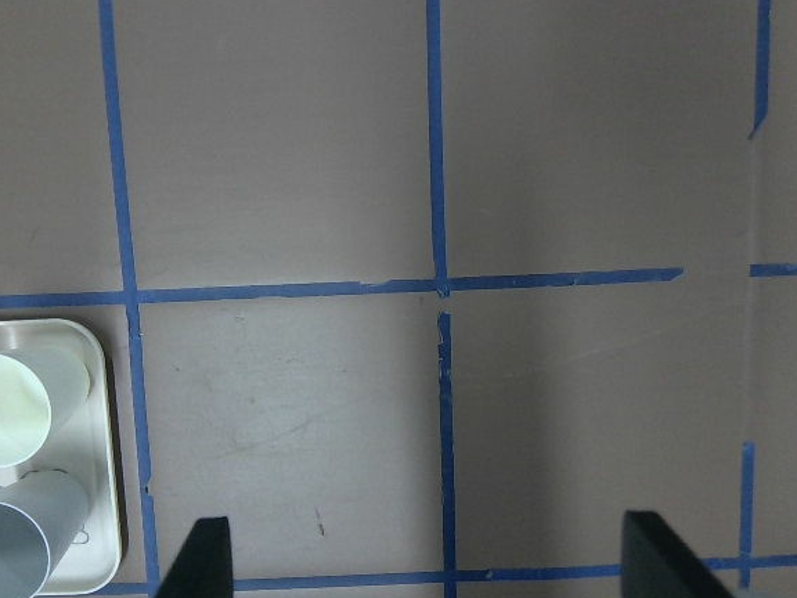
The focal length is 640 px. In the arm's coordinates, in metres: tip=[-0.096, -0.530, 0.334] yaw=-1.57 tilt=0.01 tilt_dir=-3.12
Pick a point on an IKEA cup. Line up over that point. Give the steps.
IKEA cup: at (4, 543)
Going straight down, the gripper lands at: (389, 321)
Offset right in the image ≈ -0.280 m
Offset up in the image ≈ -0.150 m
Image right, in the arm's axes = (cos(yaw), sin(yaw)) = (cos(-1.57), sin(-1.57)) = (0.001, -1.000)
Image up, in the arm's axes = (-sin(yaw), cos(yaw)) = (1.000, 0.001)
Move = offset right · image right + offset up · image up = -0.280 · (0.001, -1.000) + (-0.150) · (1.000, 0.001) = (-0.150, 0.280) m
Goal = tip + move = (-0.096, -0.530) + (-0.150, 0.280) = (-0.246, -0.250) m
Length of the move = √((-0.150)² + 0.280²) = 0.318 m
Lined up to begin with (within 0.02 m)? 0.318 ≥ 0.02, so no
